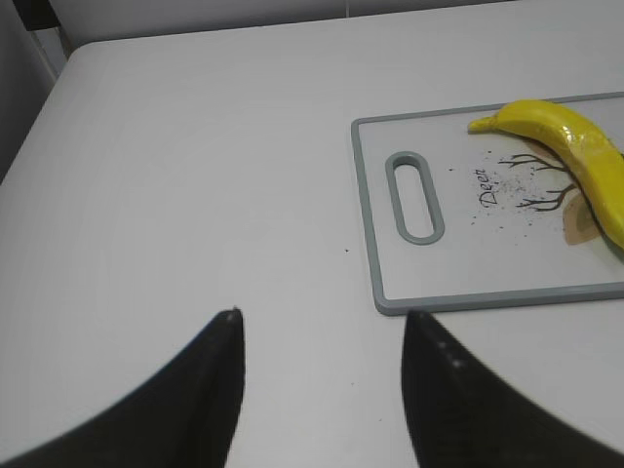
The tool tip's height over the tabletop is 8.8 inches.
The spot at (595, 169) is 1.3 inches above the tabletop.
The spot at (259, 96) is 0.0 inches above the tabletop.
